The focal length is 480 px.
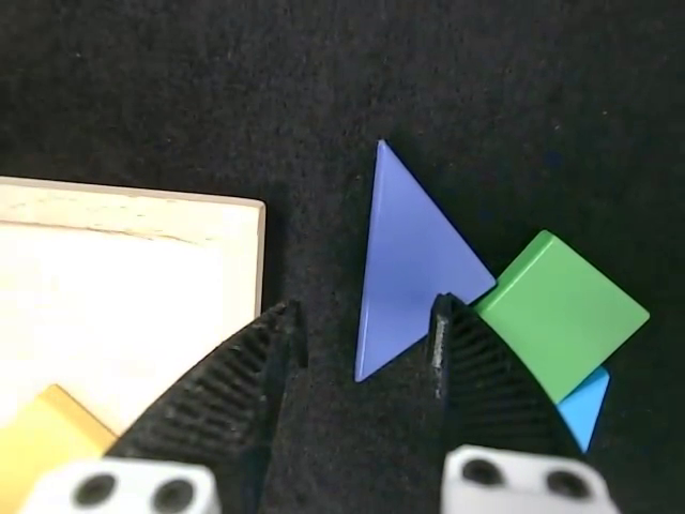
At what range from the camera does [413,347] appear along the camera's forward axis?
14.2 cm

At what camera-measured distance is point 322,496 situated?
15.8 cm

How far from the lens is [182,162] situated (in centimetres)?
12.9

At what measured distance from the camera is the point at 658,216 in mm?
129

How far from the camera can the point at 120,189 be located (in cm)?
13.1

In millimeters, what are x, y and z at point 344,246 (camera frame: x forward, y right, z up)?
(134, -3, 3)

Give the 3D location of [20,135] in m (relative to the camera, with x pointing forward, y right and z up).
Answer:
(0.129, -0.089, 0.033)

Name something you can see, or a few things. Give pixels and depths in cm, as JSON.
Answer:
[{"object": "violet triangle", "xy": [412, 263], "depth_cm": 12.5}, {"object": "green square", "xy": [563, 312], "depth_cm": 12.7}]

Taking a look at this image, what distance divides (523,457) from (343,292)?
0.07m

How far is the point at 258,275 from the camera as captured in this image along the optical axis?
0.439 feet

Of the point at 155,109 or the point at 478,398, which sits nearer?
the point at 478,398

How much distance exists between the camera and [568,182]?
12.7 centimetres

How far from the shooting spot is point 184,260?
0.13 m

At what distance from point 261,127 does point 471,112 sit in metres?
0.05

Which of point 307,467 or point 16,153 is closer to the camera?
point 16,153

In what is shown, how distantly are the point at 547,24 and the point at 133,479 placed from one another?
12.7 centimetres

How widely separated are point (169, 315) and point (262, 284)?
2.8 cm

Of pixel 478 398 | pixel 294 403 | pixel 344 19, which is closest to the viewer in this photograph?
pixel 478 398
